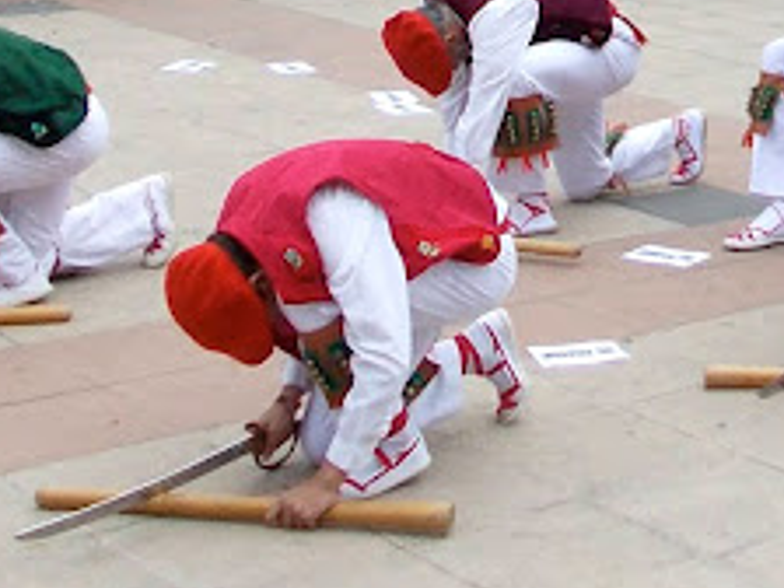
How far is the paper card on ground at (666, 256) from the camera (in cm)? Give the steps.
Edges: (625, 251), (708, 262)
Real size ≈ 29.3 cm
Size in the image = √((708 - 625)² + (262 - 251)²) = 84 px
Focal length ≈ 2440 px
Depth = focal length × real size / size in the image = 2440 × 29.3 / 84 = 851.1 cm
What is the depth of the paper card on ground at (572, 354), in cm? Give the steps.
Edges: (533, 359), (626, 350)
Real size ≈ 28.1 cm
Size in the image = √((626 - 533)² + (359 - 350)²) = 93 px
Depth = focal length × real size / size in the image = 2440 × 28.1 / 93 = 737.2 cm
